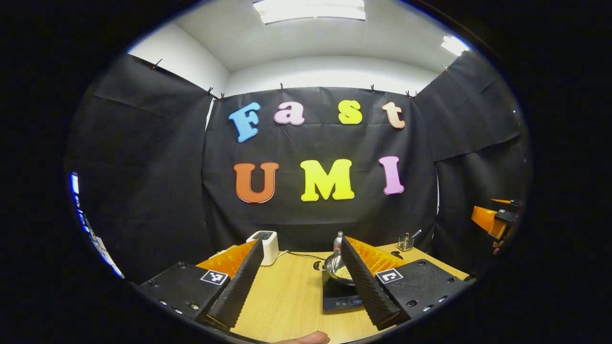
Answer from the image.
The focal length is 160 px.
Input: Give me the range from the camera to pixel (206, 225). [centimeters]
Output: about 89.6 centimeters
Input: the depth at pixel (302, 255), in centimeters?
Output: about 74.6 centimeters
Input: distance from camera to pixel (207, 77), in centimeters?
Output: about 113.1 centimeters
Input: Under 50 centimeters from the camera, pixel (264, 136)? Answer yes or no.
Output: no
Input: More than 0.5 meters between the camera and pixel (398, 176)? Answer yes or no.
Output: yes
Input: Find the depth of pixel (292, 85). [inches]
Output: about 54.8 inches
